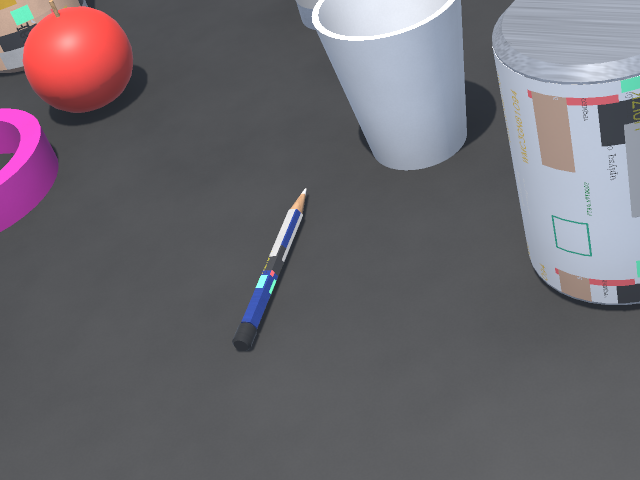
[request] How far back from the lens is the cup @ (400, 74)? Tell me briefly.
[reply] About 0.450 m from the camera.
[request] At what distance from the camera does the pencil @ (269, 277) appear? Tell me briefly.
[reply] The pencil @ (269, 277) sits about 0.449 m away.
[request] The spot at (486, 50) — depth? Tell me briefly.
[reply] It's roughly 0.558 m from the lens.
